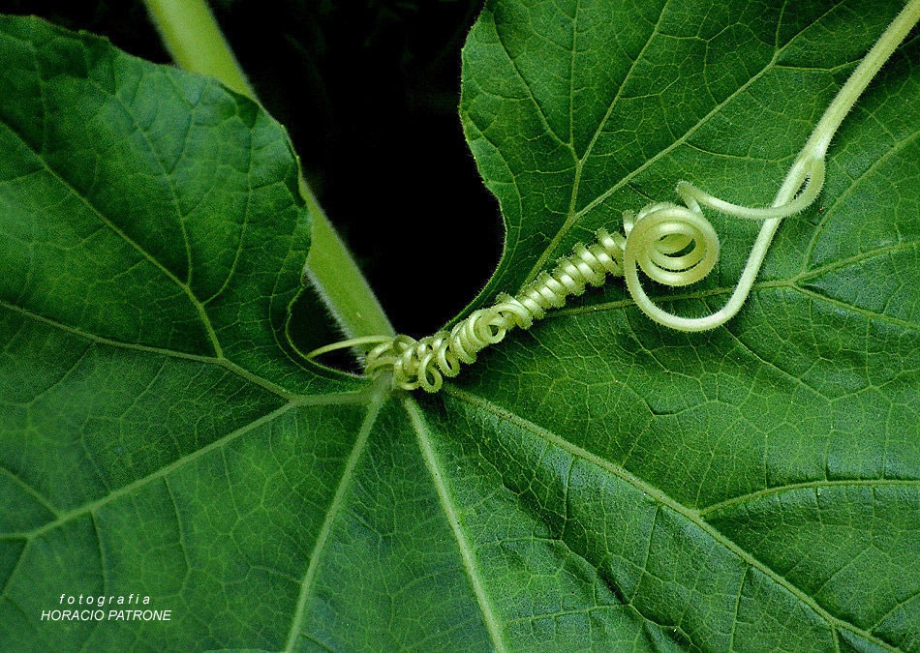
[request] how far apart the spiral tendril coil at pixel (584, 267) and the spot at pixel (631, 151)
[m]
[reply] Roughly 0.021 metres.
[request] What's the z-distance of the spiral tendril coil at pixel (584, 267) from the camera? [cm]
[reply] Roughly 20.9 centimetres.
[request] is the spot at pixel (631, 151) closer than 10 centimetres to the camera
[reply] No.
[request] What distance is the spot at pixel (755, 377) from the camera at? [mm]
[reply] Roughly 213 millimetres.
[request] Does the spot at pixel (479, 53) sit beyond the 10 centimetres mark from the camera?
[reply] Yes.
